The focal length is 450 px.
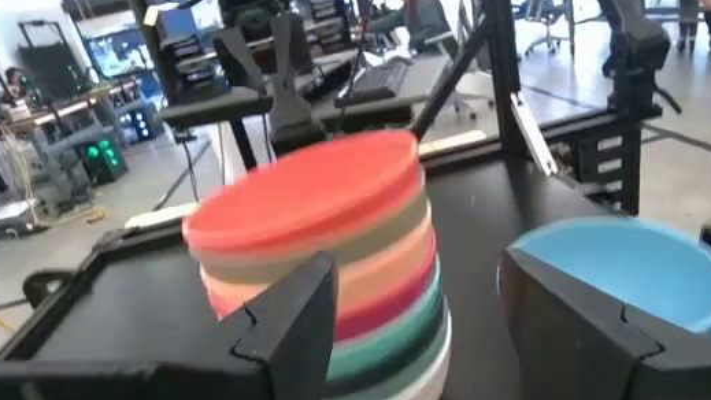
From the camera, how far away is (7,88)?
4078mm

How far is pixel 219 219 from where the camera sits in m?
0.27

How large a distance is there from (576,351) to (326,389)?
0.20m

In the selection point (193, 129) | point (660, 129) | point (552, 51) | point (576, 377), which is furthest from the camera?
point (552, 51)

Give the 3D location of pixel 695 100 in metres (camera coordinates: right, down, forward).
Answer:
(2.377, -0.695, 2.931)

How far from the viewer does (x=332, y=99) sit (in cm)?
126.6

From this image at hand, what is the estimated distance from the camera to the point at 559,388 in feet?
0.25

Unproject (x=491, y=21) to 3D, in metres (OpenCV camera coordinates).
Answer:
(0.210, -0.276, 0.668)

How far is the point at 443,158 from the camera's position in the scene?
770 mm

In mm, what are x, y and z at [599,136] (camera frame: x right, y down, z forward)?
(428, -112, 750)

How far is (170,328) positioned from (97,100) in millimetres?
5103

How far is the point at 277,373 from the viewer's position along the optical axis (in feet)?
0.21

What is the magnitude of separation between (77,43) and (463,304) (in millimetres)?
5563

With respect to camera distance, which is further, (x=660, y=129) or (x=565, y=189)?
(x=660, y=129)

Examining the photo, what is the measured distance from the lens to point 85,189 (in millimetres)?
4470

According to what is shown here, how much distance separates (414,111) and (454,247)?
0.61m

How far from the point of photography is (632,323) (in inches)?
2.55

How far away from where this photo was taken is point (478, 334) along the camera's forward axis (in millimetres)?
390

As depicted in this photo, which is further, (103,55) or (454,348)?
(103,55)

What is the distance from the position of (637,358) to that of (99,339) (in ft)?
2.00

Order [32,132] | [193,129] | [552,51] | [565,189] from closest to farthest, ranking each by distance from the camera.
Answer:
[565,189] → [193,129] → [32,132] → [552,51]

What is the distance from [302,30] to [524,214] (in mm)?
347

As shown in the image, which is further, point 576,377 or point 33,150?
point 33,150
